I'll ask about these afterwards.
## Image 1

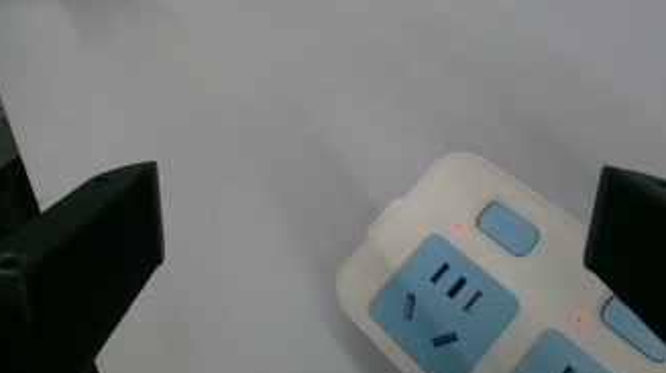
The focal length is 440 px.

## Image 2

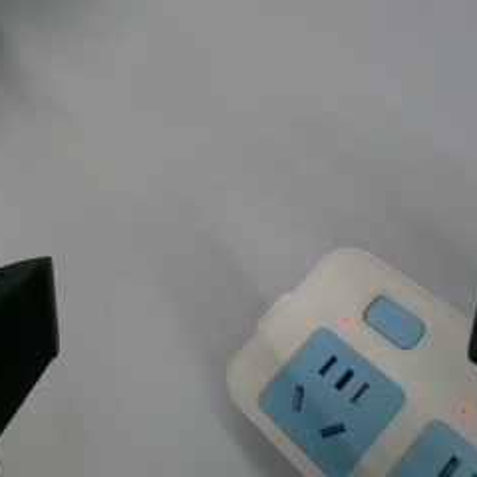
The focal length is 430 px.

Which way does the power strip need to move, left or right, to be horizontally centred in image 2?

left

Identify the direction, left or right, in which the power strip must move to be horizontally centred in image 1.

left

